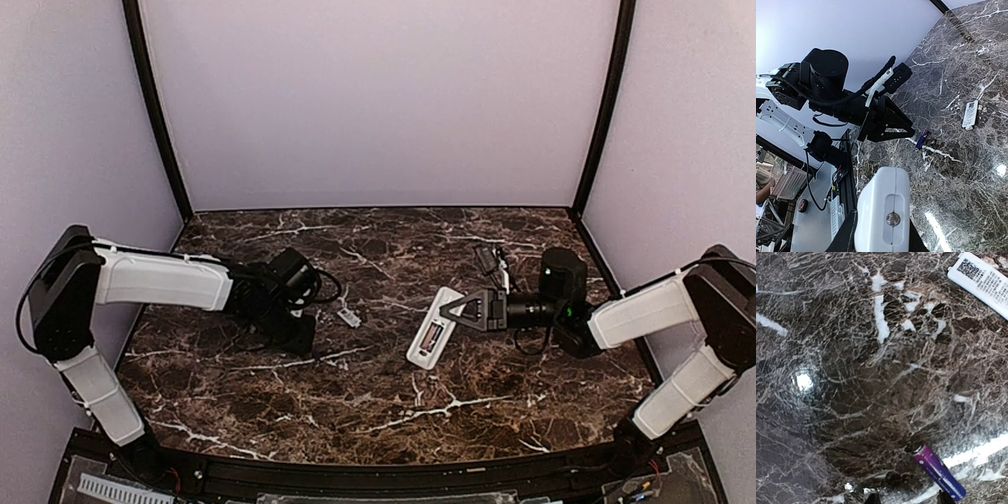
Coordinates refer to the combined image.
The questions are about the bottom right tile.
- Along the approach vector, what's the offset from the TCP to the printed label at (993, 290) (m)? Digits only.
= 0.056
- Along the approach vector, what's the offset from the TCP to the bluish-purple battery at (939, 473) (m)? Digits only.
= 0.018
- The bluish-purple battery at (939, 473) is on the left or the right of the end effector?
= right
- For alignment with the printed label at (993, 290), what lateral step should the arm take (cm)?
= right 4.8
